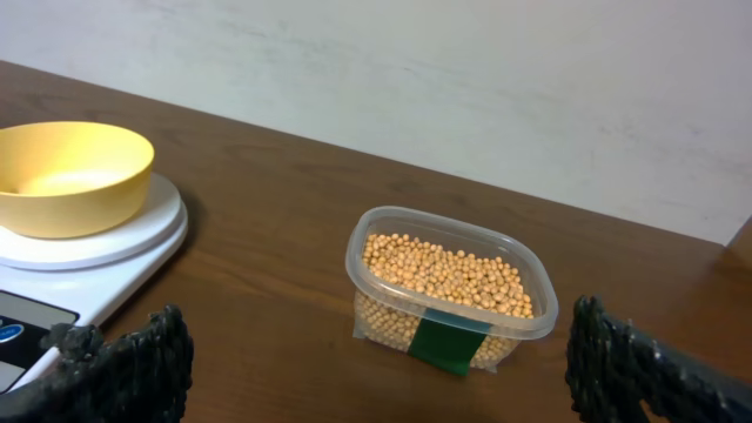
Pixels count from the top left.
To be level with the bowl located at (74, 163), the gripper must still advance 239 mm.
To be level with the scale located at (68, 277), the gripper must still advance 151 mm.
The scale located at (68, 277) lies to the gripper's left.
To line up with the bowl located at (74, 163), the gripper must shift left.
